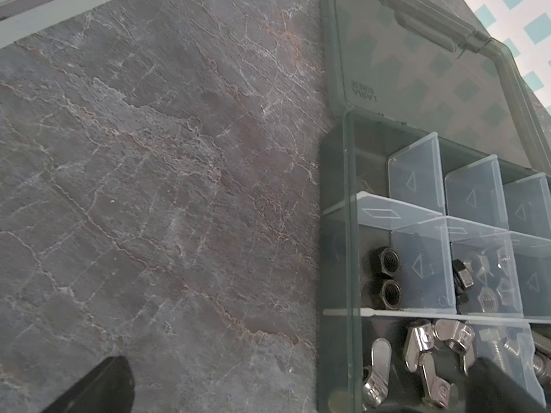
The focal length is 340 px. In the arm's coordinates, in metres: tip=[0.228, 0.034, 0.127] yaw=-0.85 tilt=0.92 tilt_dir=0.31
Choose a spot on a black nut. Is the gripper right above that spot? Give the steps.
Black nut: pixel (384, 257)
Where the gripper would land: (193, 349)
Offset right in the picture ≈ 0.141 m
Offset up in the picture ≈ 0.057 m
Picture right, in the arm's axes = (cos(yaw), sin(yaw)) = (cos(-0.85), sin(-0.85)) = (0.660, -0.751)
Picture up, in the arm's axes = (-sin(yaw), cos(yaw)) = (0.751, 0.660)
Move = offset right × picture right + offset up × picture up = 0.141 × (0.660, -0.751) + 0.057 × (0.751, 0.660) = (0.136, -0.068) m
New position = tip + move = (0.228, 0.034) + (0.136, -0.068) = (0.364, -0.034) m
Length of the move = √(0.136² + (-0.068)²) = 0.152 m
Lined up (within 0.02 m)? 0.152 ≥ 0.02, so no
